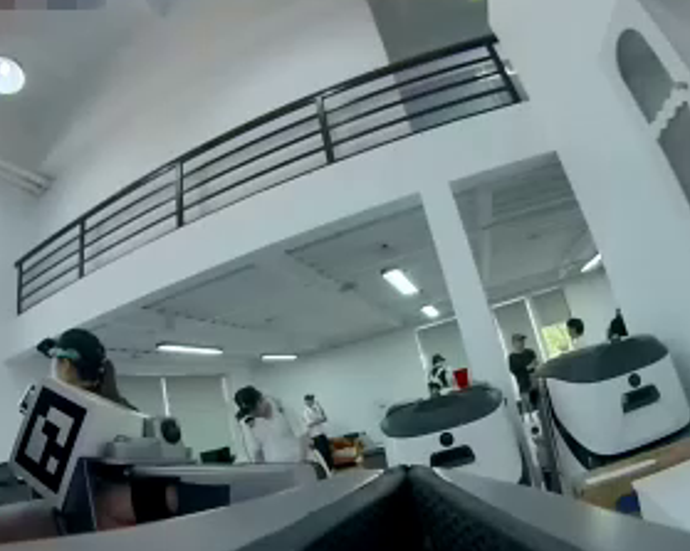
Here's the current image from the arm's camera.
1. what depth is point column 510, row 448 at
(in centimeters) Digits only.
123.6
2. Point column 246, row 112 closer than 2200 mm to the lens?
No.
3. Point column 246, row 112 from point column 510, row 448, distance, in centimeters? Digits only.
356.6
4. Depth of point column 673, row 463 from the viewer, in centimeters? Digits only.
78.4
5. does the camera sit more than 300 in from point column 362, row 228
No.
